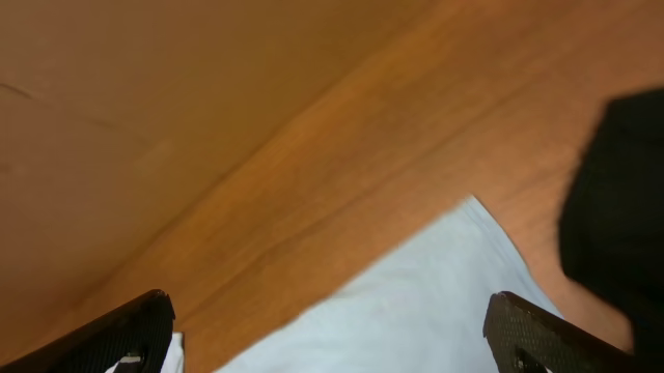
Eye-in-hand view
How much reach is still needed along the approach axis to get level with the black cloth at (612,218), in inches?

6.0 inches.

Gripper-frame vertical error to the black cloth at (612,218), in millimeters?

Down by 58 millimeters.

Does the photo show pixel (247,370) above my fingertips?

No.

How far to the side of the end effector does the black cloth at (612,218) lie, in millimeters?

Right by 217 millimeters.

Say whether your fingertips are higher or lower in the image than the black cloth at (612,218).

Lower.

